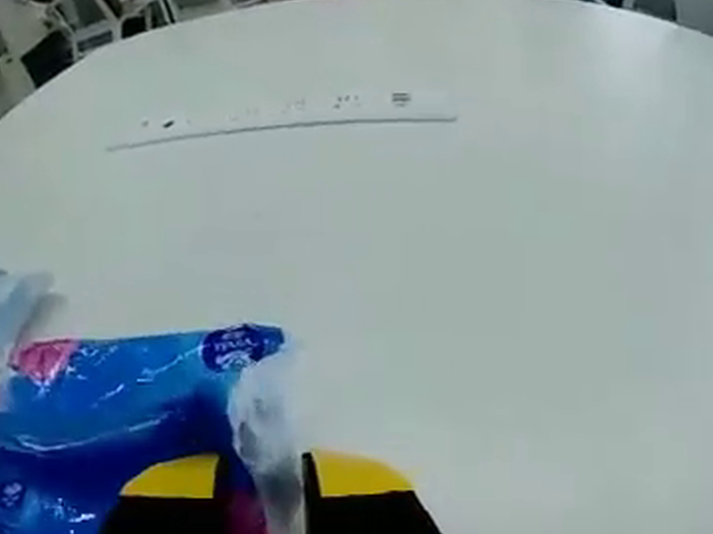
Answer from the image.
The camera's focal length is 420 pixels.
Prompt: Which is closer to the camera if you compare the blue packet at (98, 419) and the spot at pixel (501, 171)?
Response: blue packet at (98, 419)

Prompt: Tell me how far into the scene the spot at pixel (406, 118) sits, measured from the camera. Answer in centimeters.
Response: 28.5

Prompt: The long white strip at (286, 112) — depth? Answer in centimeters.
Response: 31.0

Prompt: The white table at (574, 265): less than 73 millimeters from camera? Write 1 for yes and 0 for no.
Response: 0

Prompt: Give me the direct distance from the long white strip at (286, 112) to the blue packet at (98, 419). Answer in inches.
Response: 10.6

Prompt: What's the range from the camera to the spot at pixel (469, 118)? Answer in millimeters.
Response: 280

